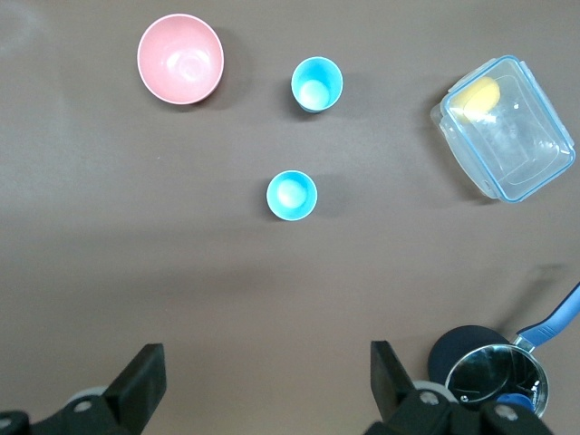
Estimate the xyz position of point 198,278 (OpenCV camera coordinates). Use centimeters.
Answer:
(-17.0, 10.8, 63.2)

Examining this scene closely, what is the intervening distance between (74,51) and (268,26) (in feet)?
1.079

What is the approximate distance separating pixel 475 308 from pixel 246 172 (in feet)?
1.583

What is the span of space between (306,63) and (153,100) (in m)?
0.267

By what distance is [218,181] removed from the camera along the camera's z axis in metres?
0.612

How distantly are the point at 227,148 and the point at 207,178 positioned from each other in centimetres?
6.3

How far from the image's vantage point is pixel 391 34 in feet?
1.891

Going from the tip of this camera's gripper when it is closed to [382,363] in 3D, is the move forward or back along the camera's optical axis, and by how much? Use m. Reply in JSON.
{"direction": "back", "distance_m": 0.034}

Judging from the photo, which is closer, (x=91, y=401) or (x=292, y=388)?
(x=91, y=401)

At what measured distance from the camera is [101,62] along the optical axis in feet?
1.925

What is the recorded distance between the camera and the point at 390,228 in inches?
24.46

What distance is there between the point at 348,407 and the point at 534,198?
508 mm

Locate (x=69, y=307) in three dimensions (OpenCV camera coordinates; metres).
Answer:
(-0.411, 0.164, 0.640)

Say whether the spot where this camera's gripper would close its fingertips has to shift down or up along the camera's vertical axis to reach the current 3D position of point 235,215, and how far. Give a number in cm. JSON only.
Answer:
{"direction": "up", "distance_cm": 6.6}

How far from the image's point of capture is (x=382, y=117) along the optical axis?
596 mm

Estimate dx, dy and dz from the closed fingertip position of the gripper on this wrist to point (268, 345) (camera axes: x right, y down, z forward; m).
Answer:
(-0.033, 0.175, 0.483)

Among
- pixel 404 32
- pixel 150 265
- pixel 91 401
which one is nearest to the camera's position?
pixel 91 401

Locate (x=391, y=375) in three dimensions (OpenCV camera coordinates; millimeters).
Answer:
(34, 54, 121)

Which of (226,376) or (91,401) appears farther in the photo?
(226,376)

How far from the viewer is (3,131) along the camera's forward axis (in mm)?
599

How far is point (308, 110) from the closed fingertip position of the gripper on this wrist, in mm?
468

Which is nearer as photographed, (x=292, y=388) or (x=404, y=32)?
(x=404, y=32)

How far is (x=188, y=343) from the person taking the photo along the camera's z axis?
2.121 ft

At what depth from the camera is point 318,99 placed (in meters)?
0.582

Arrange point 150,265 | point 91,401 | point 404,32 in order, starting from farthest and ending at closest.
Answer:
point 150,265 > point 404,32 > point 91,401

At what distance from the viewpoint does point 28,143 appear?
60.2 cm

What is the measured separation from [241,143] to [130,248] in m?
0.275
